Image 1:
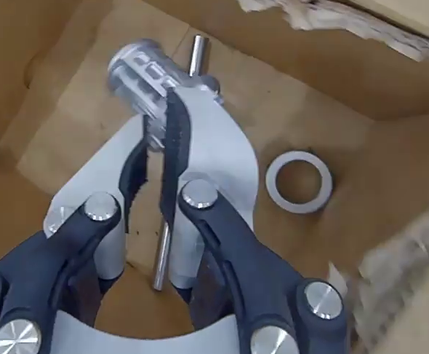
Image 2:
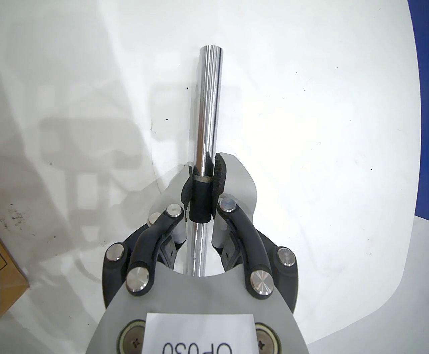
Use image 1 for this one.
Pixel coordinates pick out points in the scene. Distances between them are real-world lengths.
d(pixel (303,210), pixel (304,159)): 4.0 centimeters
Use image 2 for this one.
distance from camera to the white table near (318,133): 13.5 centimeters
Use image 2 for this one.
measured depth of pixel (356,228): 16.4 centimeters
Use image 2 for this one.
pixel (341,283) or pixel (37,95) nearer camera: pixel (37,95)
